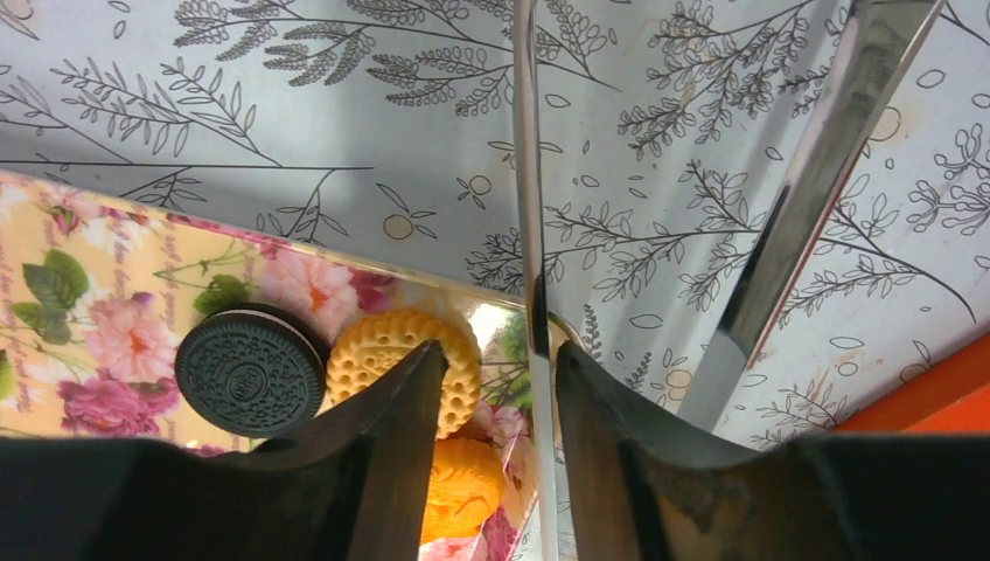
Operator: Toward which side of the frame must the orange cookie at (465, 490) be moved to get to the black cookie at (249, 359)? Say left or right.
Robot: left
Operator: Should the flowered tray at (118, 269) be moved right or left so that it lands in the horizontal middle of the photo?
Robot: right
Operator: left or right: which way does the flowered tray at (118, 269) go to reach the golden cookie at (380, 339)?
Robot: right
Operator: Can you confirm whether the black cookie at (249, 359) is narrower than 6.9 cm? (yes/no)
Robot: yes
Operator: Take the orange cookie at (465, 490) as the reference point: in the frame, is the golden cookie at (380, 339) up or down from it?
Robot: up
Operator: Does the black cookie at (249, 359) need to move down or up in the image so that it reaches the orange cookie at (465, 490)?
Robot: down
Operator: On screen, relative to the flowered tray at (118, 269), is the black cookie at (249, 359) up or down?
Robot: down
